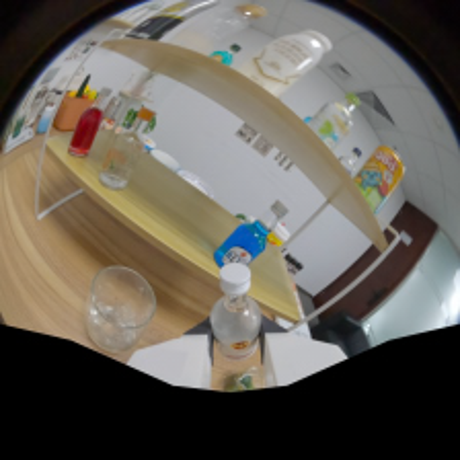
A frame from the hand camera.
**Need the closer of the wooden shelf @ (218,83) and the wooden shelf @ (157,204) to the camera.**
the wooden shelf @ (218,83)

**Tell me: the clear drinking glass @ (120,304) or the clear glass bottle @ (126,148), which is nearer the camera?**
the clear glass bottle

